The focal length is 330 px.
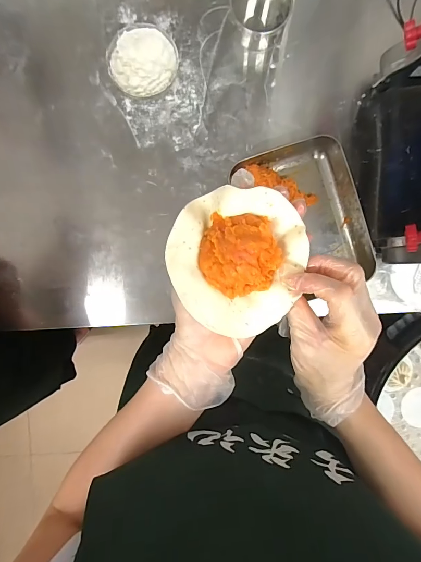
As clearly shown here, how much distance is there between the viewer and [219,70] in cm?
57.4

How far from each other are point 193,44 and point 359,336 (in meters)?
0.569

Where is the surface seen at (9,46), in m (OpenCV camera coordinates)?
(-0.341, -0.397, 0.562)

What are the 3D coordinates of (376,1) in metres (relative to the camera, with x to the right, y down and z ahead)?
(0.334, -0.559, 0.665)

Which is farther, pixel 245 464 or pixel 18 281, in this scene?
pixel 18 281

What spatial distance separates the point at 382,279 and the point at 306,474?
1.385 feet

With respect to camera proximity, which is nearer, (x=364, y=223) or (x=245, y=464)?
(x=245, y=464)

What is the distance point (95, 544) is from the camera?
0.200 m

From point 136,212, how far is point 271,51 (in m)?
0.365

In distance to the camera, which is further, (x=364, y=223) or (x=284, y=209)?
(x=364, y=223)

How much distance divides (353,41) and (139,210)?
0.634 metres

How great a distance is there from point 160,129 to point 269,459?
1.729 feet

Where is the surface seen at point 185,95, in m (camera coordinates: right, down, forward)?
(-0.044, -0.321, 0.575)

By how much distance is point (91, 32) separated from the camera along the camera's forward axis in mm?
564

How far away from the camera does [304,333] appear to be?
0.277m

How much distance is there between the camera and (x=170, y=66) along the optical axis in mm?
539

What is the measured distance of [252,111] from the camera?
577 millimetres

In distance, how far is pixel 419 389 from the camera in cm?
80.5

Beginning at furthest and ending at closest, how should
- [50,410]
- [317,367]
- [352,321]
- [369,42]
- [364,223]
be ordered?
1. [50,410]
2. [369,42]
3. [364,223]
4. [317,367]
5. [352,321]

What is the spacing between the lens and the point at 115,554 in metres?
0.198

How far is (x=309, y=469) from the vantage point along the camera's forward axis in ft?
0.892

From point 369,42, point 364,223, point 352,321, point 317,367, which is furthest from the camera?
point 369,42

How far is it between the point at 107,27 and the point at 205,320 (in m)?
0.576
